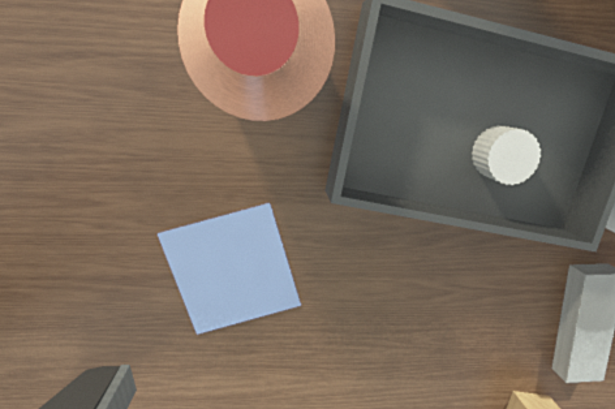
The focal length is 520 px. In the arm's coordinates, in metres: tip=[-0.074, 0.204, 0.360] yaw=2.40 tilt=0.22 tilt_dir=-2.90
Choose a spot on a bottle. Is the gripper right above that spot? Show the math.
Bottle: at (256, 35)
Going straight down, the gripper lands at: (314, 163)
Offset right in the picture: about -0.030 m
Offset up in the picture: about 0.066 m
Picture right, in the arm's axes = (cos(yaw), sin(yaw)) = (cos(2.40), sin(2.40)) = (-0.737, 0.675)
Picture up, in the arm's axes = (-sin(yaw), cos(yaw)) = (-0.675, -0.737)
Move = offset right * picture right + offset up * picture up = -0.030 * (-0.737, 0.675) + 0.066 * (-0.675, -0.737) = (-0.022, -0.069) m
Goal = tip + move = (-0.074, 0.204) + (-0.022, -0.069) = (-0.096, 0.135) m
Length of the move = sqrt((-0.022)^2 + (-0.069)^2) = 0.072 m
Lined up (within 0.02 m)? 0.072 >= 0.02, so no
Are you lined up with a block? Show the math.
Block: at (588, 322)
Going straight down, the gripper lands at: (314, 163)
Offset right in the picture: about 0.208 m
Offset up in the picture: about -0.123 m
Picture right, in the arm's axes = (cos(yaw), sin(yaw)) = (cos(2.40), sin(2.40)) = (-0.737, 0.675)
Picture up, in the arm's axes = (-sin(yaw), cos(yaw)) = (-0.675, -0.737)
Move = offset right * picture right + offset up * picture up = 0.208 * (-0.737, 0.675) + (-0.123) * (-0.675, -0.737) = (-0.070, 0.231) m
Goal = tip + move = (-0.074, 0.204) + (-0.070, 0.231) = (-0.144, 0.435) m
Length of the move = sqrt((-0.070)^2 + 0.231^2) = 0.241 m
Lined up (within 0.02 m)? 0.241 >= 0.02, so no
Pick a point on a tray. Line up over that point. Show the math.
Tray: at (472, 93)
Going straight down, the gripper lands at: (314, 163)
Offset right in the picture: about 0.109 m
Offset up in the picture: about 0.045 m
Picture right, in the arm's axes = (cos(yaw), sin(yaw)) = (cos(2.40), sin(2.40)) = (-0.737, 0.675)
Picture up, in the arm's axes = (-sin(yaw), cos(yaw)) = (-0.675, -0.737)
Move = offset right * picture right + offset up * picture up = 0.109 * (-0.737, 0.675) + 0.045 * (-0.675, -0.737) = (-0.111, 0.040) m
Goal = tip + move = (-0.074, 0.204) + (-0.111, 0.040) = (-0.185, 0.244) m
Length of the move = sqrt((-0.111)^2 + 0.040^2) = 0.118 m
Lined up already (within 0.02 m)? 0.118 >= 0.02, so no
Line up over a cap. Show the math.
Cap: at (506, 154)
Going straight down, the gripper lands at: (314, 163)
Offset right in the picture: about 0.123 m
Offset up in the picture: about 0.007 m
Picture right, in the arm's axes = (cos(yaw), sin(yaw)) = (cos(2.40), sin(2.40)) = (-0.737, 0.675)
Picture up, in the arm's axes = (-sin(yaw), cos(yaw)) = (-0.675, -0.737)
Move = offset right * picture right + offset up * picture up = 0.123 * (-0.737, 0.675) + 0.007 * (-0.675, -0.737) = (-0.095, 0.078) m
Goal = tip + move = (-0.074, 0.204) + (-0.095, 0.078) = (-0.169, 0.282) m
Length of the move = sqrt((-0.095)^2 + 0.078^2) = 0.123 m
Lined up already (within 0.02 m)? 0.123 >= 0.02, so no
